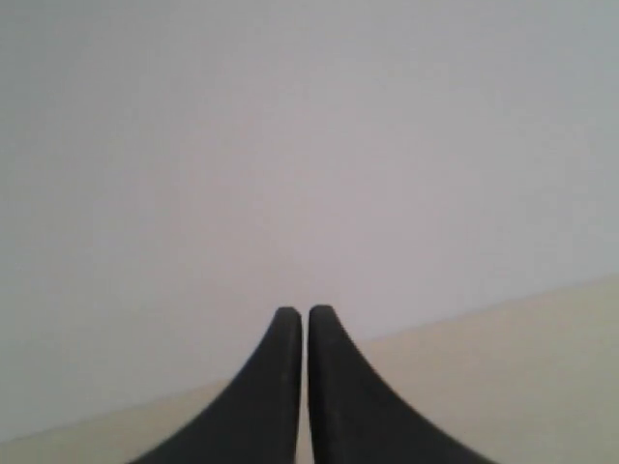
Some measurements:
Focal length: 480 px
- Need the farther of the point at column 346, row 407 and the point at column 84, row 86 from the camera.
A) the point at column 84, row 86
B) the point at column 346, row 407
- A
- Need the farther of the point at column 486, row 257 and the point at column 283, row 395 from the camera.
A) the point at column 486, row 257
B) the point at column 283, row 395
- A
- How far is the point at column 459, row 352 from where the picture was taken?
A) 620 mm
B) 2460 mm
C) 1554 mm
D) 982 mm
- A
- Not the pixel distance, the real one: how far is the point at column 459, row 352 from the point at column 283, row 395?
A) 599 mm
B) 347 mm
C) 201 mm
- A
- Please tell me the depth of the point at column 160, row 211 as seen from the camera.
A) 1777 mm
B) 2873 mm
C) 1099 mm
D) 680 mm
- D
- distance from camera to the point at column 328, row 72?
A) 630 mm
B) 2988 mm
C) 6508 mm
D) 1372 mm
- A
